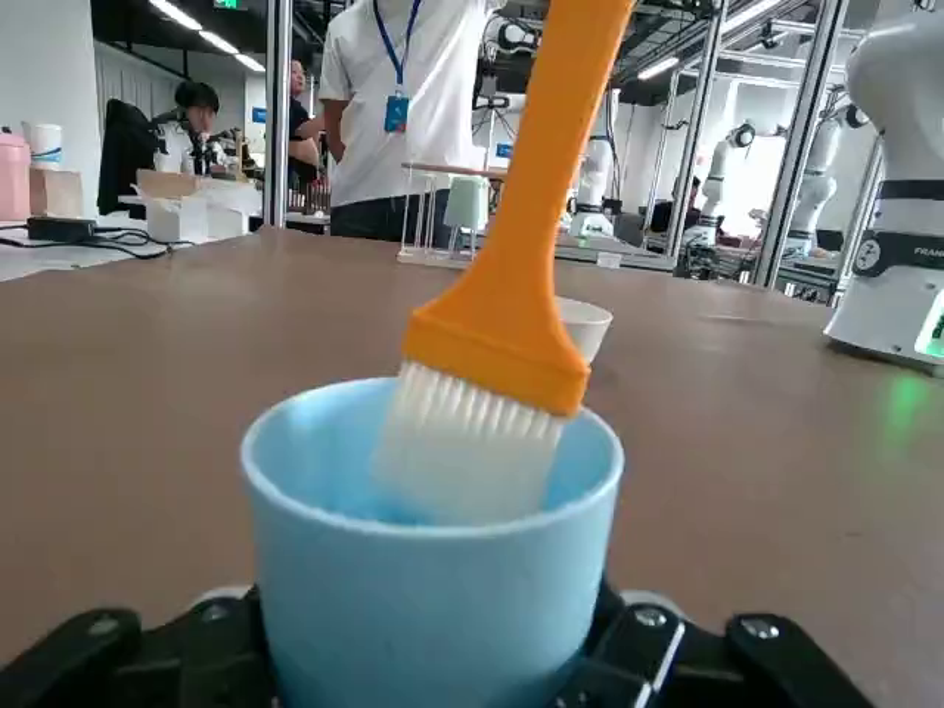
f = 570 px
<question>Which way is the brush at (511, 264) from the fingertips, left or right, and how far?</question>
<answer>right by 1.6cm</answer>
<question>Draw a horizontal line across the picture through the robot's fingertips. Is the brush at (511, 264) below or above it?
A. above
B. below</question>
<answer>A</answer>
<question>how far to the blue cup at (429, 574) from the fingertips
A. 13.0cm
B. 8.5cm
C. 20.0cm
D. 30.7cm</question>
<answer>B</answer>
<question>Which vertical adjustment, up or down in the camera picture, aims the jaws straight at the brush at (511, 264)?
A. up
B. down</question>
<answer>A</answer>
